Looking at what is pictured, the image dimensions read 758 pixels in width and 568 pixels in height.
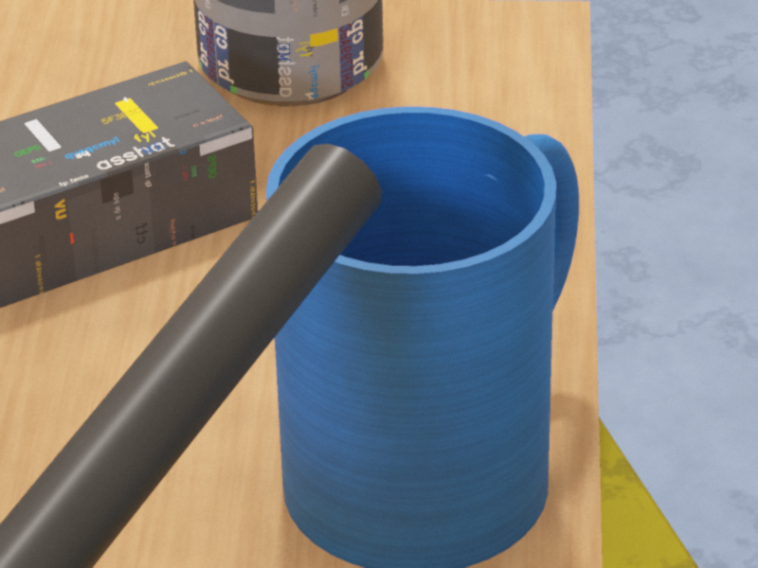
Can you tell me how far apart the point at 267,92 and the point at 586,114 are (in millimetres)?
109

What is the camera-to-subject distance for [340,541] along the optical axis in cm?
73.0

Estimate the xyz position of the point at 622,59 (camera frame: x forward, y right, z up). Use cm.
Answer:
(233.0, 21.5, 19.8)

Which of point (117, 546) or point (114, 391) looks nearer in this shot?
point (114, 391)

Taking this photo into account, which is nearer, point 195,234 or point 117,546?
point 117,546

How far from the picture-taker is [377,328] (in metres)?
0.678

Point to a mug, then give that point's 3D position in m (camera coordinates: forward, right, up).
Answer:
(428, 346), at (0.680, 0.013, -0.016)

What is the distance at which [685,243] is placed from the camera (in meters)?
2.111

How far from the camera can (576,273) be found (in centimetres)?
83.6

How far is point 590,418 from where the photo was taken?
0.780 meters

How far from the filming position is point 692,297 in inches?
80.88

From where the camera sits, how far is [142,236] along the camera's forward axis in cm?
84.1

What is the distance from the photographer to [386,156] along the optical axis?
2.401ft

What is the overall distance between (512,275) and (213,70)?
0.864 ft

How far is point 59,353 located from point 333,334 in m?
0.151

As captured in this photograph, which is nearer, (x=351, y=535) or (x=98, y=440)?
(x=98, y=440)

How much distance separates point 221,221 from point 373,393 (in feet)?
0.585

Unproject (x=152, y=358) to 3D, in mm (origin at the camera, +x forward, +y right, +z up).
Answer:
(598, -51, -17)
